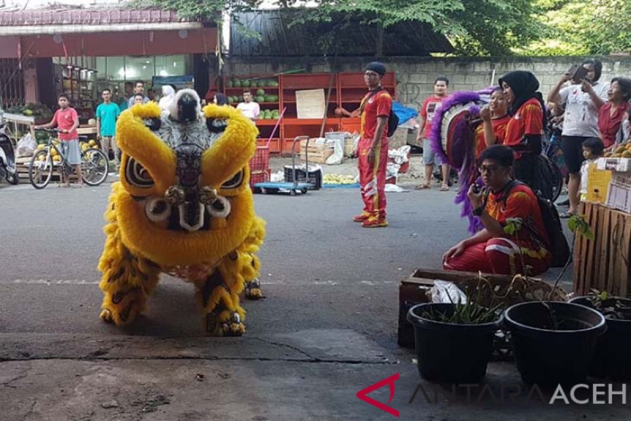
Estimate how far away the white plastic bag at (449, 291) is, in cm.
382.2
